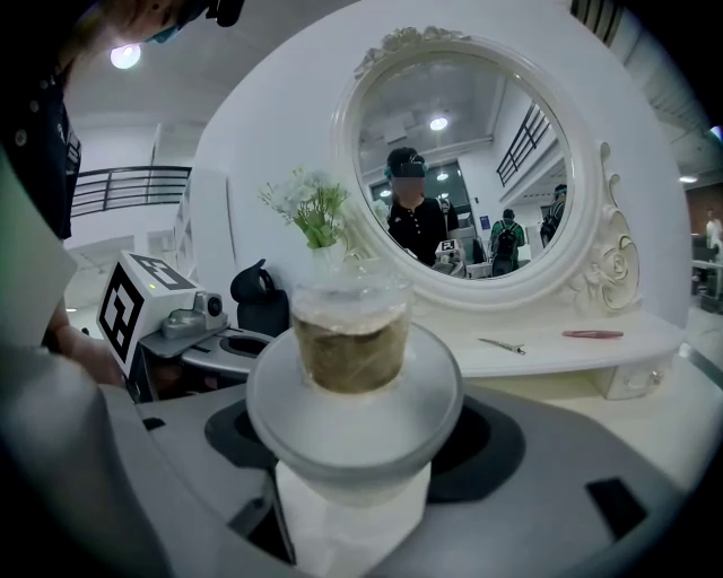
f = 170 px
Say the depth of pixel column 360, row 157.
=> 34.8 centimeters
Find the distance between pixel column 365, row 140 and the camera.
=> 33.3 centimeters
distance camera pixel column 259, row 285
=> 57.0 centimeters
How far from the camera would you say pixel column 303, row 160 is?
=> 47.3 centimeters
